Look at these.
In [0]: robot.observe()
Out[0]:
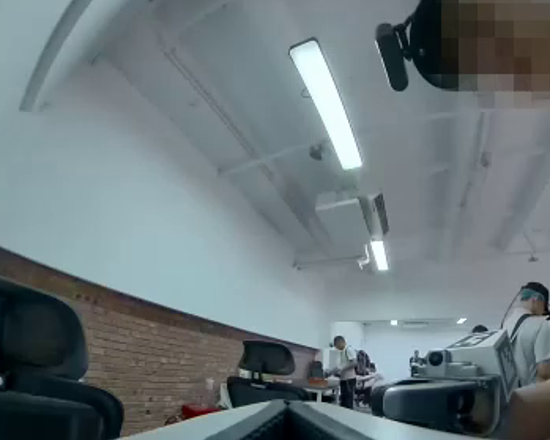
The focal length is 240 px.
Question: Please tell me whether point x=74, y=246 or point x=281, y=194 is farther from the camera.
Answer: point x=281, y=194

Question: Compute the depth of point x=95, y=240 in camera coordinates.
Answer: 1.5 meters

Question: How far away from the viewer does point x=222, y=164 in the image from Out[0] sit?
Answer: 2.9 meters

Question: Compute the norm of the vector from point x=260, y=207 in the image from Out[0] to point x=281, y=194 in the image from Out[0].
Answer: 0.4 meters

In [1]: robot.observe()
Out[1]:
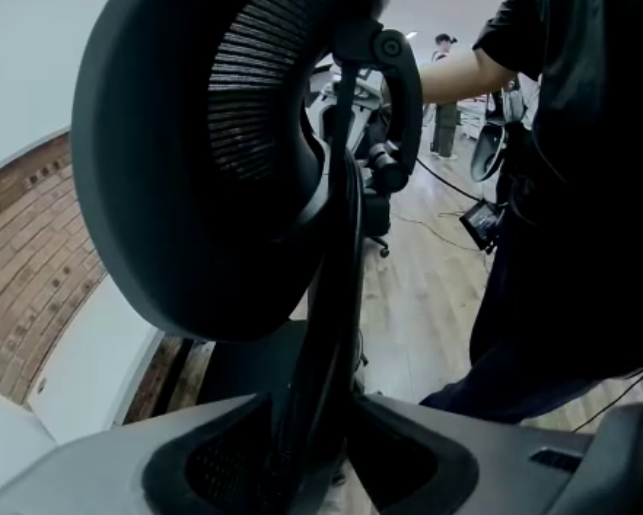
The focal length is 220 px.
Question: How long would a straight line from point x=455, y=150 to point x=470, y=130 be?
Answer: 1.2 meters

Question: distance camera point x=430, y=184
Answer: 2.4 meters

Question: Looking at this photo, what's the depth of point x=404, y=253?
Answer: 1.6 meters

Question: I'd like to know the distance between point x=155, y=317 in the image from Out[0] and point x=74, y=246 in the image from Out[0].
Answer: 0.9 meters

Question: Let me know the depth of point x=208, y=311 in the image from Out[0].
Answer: 2.4 meters

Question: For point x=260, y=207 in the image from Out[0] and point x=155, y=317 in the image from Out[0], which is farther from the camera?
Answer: point x=260, y=207 in the image from Out[0]

